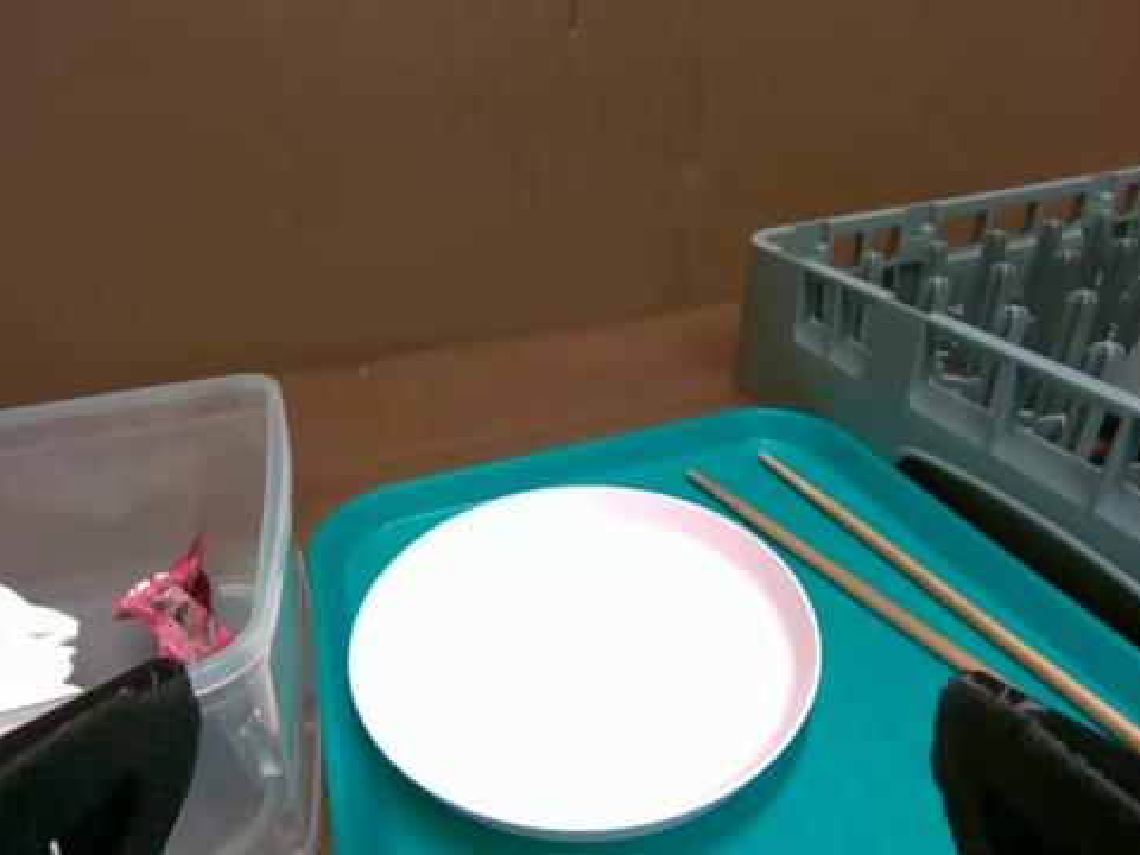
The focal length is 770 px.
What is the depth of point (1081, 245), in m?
0.580
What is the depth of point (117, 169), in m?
0.497
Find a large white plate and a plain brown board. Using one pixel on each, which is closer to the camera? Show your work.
Large white plate: pixel (585, 640), depth ≈ 32.5 cm
Plain brown board: pixel (195, 188), depth ≈ 51.5 cm
Depths: 32.5 < 51.5
Answer: large white plate
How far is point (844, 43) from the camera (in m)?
0.604
